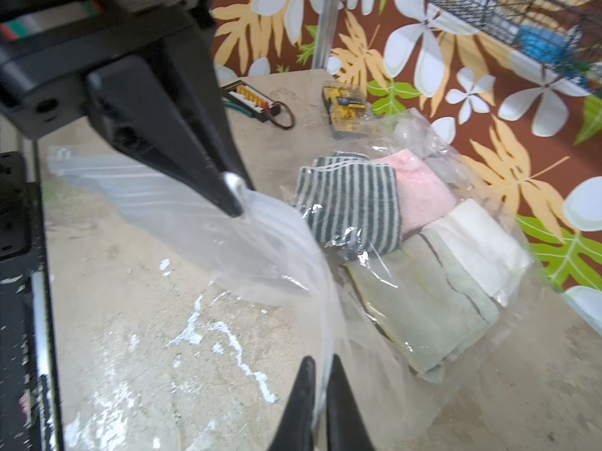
the green-and-white striped towel located at (346, 202) left/right of gripper - right
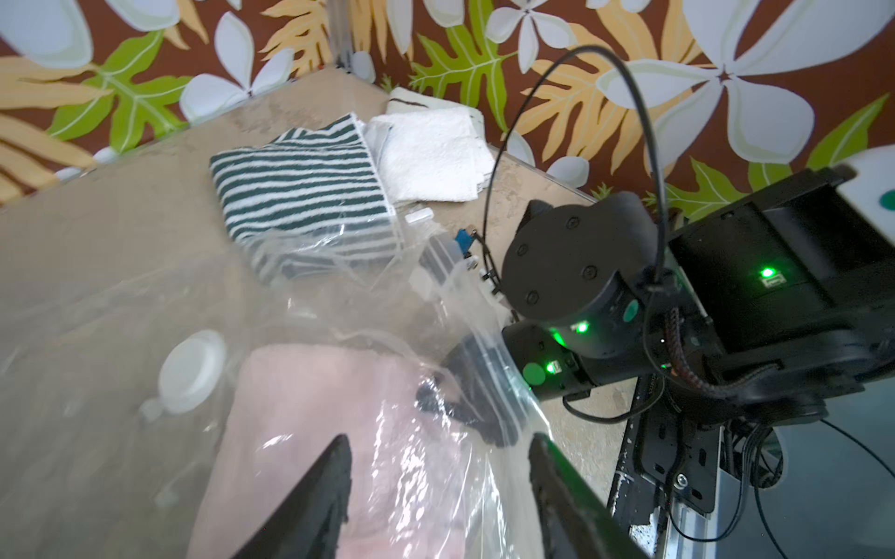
the striped towel located at (309, 212) left/right of gripper - left
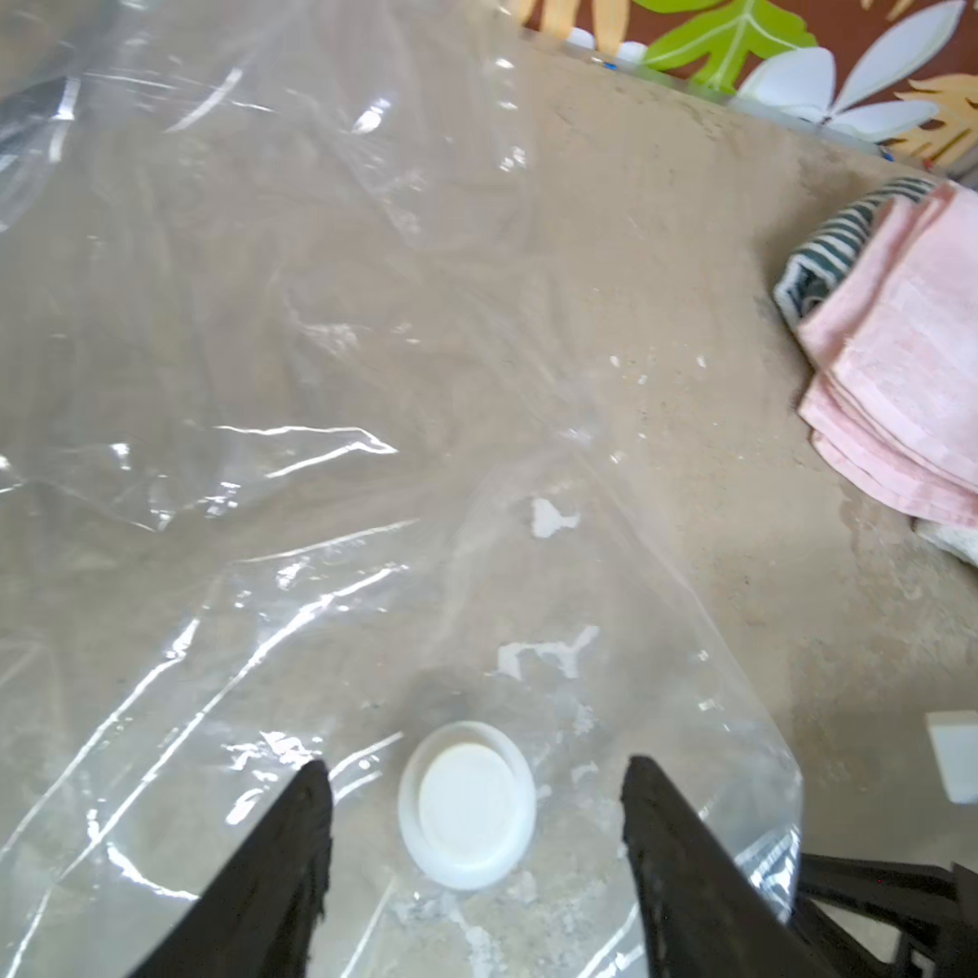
the pink towel located at (934, 341) left/right of gripper - right
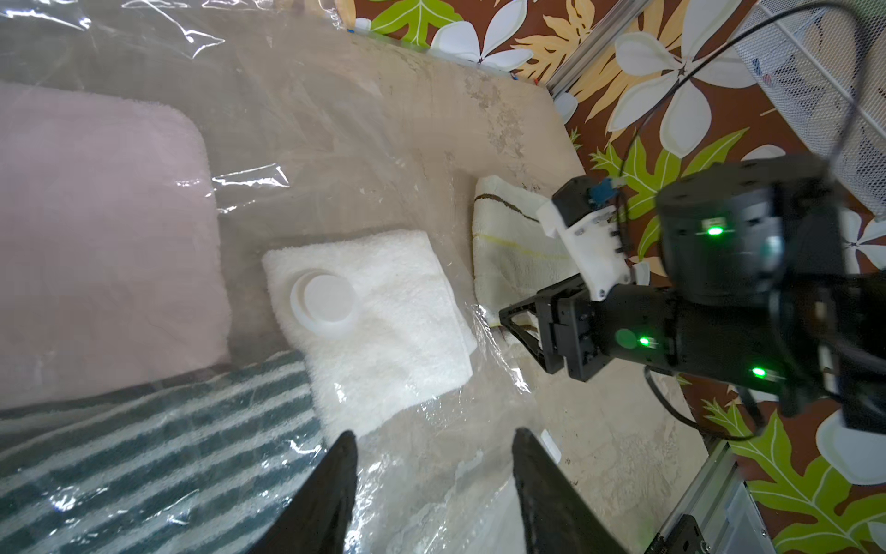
the white towel located at (401, 360) left/right of gripper - left
